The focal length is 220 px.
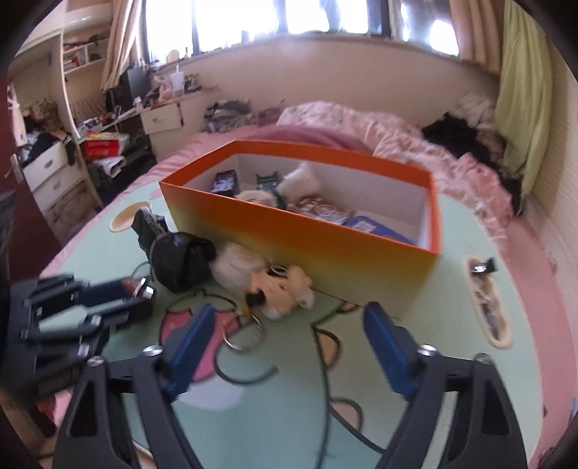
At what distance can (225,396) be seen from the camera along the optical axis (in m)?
0.112

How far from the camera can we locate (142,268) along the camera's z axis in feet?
0.647

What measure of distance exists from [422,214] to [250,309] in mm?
186

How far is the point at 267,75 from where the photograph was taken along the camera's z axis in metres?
1.096

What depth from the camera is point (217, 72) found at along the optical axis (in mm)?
1130

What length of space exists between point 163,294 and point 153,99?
6.049 ft

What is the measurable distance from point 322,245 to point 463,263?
163 millimetres

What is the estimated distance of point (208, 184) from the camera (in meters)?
0.255

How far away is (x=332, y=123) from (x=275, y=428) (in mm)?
694

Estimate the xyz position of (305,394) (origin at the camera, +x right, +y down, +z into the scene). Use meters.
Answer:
(0.010, 0.090, 0.112)

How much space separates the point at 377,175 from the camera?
20.4 centimetres

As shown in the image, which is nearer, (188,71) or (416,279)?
(416,279)

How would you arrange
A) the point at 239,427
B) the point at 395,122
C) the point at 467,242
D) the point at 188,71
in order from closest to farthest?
1. the point at 239,427
2. the point at 467,242
3. the point at 395,122
4. the point at 188,71

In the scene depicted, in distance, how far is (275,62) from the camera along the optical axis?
40.26 inches

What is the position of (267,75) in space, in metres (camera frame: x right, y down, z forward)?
(-0.135, -1.070, 1.096)

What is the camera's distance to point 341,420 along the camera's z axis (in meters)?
0.097

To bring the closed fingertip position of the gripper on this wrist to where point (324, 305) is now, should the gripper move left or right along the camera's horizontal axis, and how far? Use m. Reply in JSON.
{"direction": "right", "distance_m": 0.025}

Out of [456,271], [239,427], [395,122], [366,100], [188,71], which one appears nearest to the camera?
[239,427]

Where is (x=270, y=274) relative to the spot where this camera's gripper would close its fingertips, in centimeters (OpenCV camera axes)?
(-1.3, -1.7, 1.9)

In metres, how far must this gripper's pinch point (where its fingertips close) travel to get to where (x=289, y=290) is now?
0.013

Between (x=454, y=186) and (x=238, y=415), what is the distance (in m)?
0.540

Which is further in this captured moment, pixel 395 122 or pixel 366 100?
pixel 366 100

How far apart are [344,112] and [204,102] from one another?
105.1 centimetres

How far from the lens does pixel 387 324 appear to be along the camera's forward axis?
0.083 meters

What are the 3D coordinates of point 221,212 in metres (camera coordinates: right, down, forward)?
(-0.050, -0.025, 0.161)

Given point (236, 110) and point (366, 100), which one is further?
point (236, 110)

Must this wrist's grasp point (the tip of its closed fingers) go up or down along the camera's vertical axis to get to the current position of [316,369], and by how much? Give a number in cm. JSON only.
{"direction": "down", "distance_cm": 4.1}
